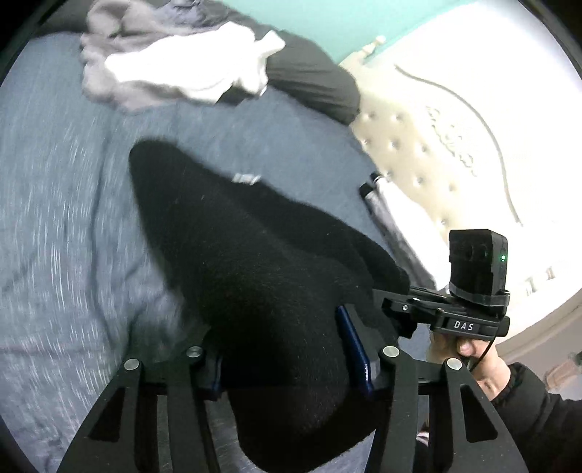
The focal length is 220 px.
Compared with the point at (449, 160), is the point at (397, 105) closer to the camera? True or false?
False

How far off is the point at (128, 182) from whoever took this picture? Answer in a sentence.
The z-distance from the camera to the point at (128, 182) is 0.194 m.

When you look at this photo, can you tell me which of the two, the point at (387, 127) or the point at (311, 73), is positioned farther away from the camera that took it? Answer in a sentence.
In this photo, of the point at (387, 127) and the point at (311, 73), the more distant one is the point at (387, 127).

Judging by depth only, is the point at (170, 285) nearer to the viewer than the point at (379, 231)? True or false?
True

